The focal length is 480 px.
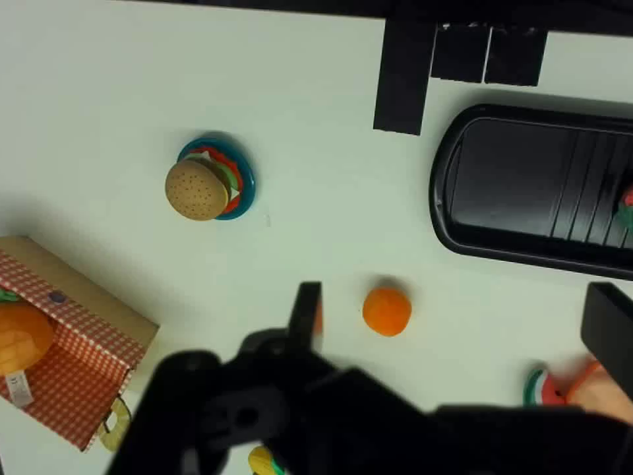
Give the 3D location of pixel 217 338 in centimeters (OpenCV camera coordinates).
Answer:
(-13.3, 13.7, 66.8)

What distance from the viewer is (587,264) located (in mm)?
468

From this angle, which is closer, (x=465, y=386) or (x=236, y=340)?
(x=465, y=386)

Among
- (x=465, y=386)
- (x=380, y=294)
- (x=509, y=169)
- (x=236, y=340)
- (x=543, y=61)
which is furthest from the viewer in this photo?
(x=236, y=340)

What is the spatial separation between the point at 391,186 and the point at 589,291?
38.2 centimetres

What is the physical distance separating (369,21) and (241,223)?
0.270 meters

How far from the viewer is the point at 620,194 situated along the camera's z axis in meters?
0.458

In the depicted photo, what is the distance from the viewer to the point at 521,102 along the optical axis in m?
0.458

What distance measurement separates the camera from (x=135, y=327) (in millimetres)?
661

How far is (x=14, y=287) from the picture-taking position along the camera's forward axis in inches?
23.71

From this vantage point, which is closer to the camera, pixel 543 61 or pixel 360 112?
pixel 543 61

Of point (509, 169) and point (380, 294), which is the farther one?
point (380, 294)

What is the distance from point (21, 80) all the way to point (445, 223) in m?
0.523

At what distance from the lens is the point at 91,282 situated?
687 millimetres

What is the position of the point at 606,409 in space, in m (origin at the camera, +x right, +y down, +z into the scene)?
(0.325, 0.193, 0.519)

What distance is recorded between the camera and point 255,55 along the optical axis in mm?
516

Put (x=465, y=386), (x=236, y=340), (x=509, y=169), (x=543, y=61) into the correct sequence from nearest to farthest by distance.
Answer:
1. (x=543, y=61)
2. (x=509, y=169)
3. (x=465, y=386)
4. (x=236, y=340)

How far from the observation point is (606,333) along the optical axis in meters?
0.138

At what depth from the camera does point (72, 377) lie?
72.3 cm

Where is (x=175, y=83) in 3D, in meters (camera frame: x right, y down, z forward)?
(-0.155, -0.171, 0.551)

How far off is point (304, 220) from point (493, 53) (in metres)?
0.268

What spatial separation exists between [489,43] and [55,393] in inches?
27.76

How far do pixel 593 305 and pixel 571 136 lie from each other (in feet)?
1.204
